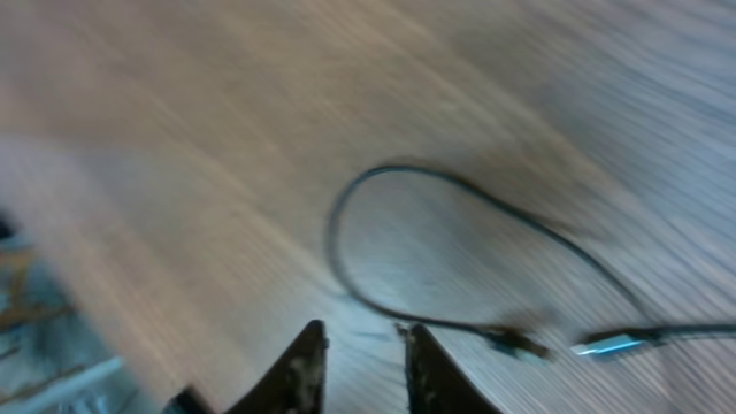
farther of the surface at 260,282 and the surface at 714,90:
The surface at 260,282
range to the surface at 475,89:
0.204 m
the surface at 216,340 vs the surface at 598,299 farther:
The surface at 216,340
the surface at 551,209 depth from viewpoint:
0.198 m
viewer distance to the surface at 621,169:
0.183 m
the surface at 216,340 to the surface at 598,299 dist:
0.287 m
